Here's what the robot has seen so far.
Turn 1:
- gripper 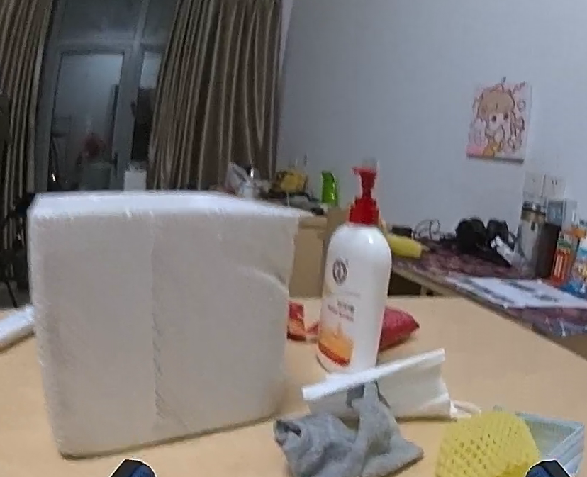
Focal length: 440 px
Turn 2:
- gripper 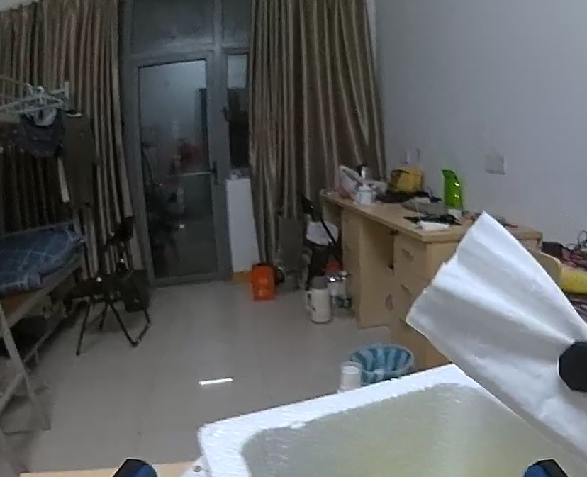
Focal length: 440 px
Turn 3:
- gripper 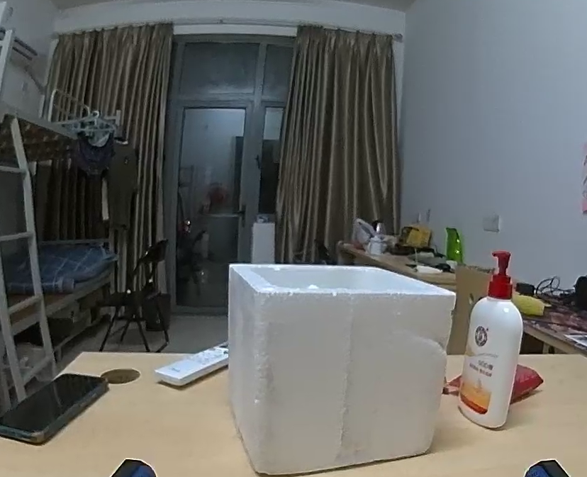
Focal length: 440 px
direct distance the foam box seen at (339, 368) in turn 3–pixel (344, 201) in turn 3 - 353.7 cm.
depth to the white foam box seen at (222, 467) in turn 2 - 17.6 cm.
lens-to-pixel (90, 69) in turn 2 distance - 308.1 cm.
